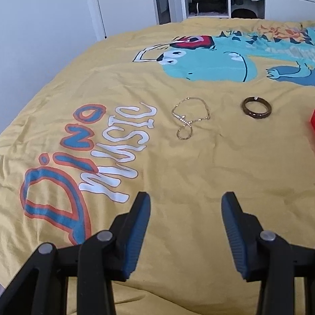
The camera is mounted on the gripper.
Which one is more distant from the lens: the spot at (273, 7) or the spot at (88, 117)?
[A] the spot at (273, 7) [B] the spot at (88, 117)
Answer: A
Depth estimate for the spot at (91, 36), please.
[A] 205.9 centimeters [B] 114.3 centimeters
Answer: A
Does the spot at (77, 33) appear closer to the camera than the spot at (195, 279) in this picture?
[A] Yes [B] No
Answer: B
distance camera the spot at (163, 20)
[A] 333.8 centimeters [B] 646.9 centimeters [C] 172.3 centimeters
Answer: C
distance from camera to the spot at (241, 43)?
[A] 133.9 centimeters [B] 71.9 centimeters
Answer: B
